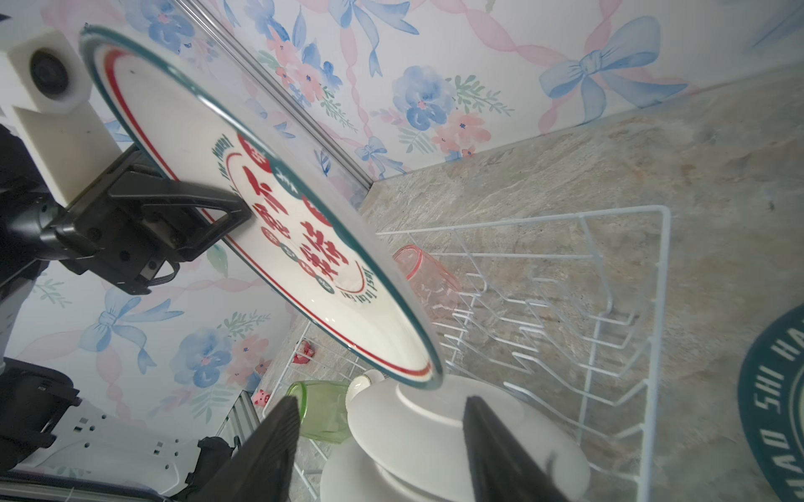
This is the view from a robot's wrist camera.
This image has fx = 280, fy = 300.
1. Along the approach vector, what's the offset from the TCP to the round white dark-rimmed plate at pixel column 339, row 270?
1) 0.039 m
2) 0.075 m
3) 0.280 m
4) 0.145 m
2) 0.075 m
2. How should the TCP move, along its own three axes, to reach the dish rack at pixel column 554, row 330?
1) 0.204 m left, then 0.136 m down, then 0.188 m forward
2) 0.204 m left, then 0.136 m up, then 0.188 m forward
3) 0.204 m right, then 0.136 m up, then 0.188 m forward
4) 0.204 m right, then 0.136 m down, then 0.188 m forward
4) 0.204 m right, then 0.136 m down, then 0.188 m forward
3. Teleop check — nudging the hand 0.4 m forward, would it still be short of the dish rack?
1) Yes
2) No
2) No
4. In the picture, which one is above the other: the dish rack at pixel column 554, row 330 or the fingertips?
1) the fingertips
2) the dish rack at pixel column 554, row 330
2) the dish rack at pixel column 554, row 330
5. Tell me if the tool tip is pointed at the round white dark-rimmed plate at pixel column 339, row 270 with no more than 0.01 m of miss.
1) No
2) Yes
1) No
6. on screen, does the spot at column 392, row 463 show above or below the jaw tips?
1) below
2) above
1) below
